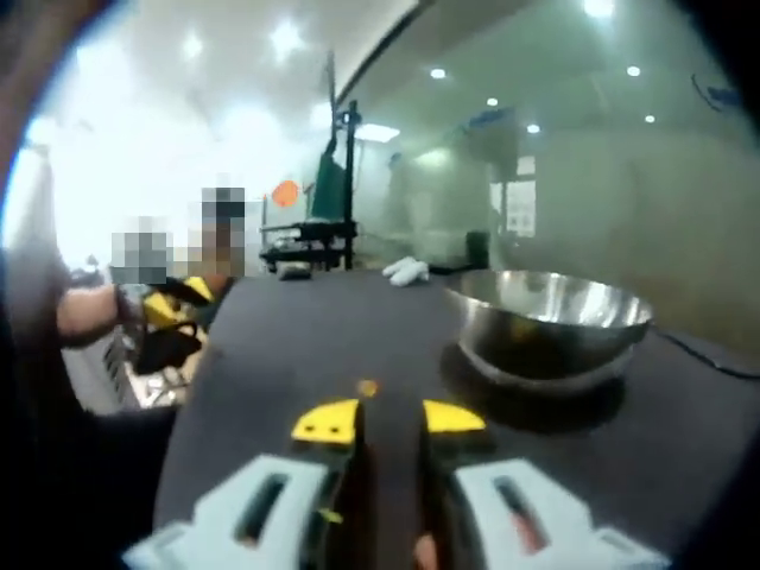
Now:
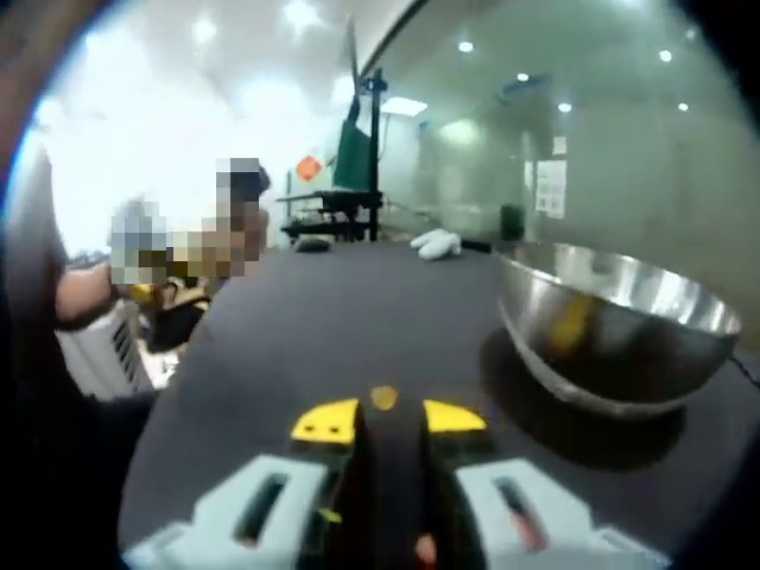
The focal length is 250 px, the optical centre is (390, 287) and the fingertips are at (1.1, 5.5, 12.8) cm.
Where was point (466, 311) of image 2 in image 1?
[431, 328]
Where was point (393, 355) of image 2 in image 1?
[373, 361]
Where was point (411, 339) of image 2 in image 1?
[387, 350]
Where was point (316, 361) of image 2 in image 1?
[312, 369]
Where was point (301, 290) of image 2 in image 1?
[290, 315]
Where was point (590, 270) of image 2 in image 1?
[526, 289]
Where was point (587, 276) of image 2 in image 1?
[522, 295]
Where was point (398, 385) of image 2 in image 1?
[379, 380]
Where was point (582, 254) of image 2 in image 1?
[518, 277]
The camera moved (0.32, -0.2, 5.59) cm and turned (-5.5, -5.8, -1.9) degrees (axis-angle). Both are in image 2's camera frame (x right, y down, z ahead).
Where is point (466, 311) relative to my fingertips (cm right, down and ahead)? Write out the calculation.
Same point in image 1: (431, 328)
Lens distortion: small
With the camera's turn undone = (431, 328) rotated by (5.5, 5.8, 1.9) degrees = (456, 306)
Disparity in x = 456 - 466 = -10 px
Pixels from centre = 456 - 390 = 66 px
Depth = (focal length * move right - pixels from centre * move ahead) / disparity = (250 * 0.32 - 66 * 5.59) / (-10) = (80 - 368.94) / (-10) = -288.94 / (-10) = 28.9 cm
Right of the camera: about 9.0 cm
Down from the camera: about 3.0 cm
Offset = (right, down, depth) - fingertips = (9.0, 3.0, 28.9) - (1.1, 5.5, 12.8) = (7.9, -2.5, 16.1) cm
If I closed now, would that point be between the fingertips? no
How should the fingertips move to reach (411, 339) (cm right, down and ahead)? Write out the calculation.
Same point in image 1: (387, 350)
Lens distortion: too large to triangulate
Estimated depth: about 22.1 cm
Right of the camera = (x - centre x) * depth / focal length = (411 - 390) * 22.1 / 250 = 1.9 cm
Down from the camera = (y - centre y) * depth / focal length = (339 - 287) * 22.1 / 250 = 4.6 cm
Offset = (right, down, depth) - fingertips = (1.9, 4.6, 22.1) - (1.1, 5.5, 12.8) = (0.8, -0.9, 9.3) cm
If I closed now, would that point be between the fingertips? no
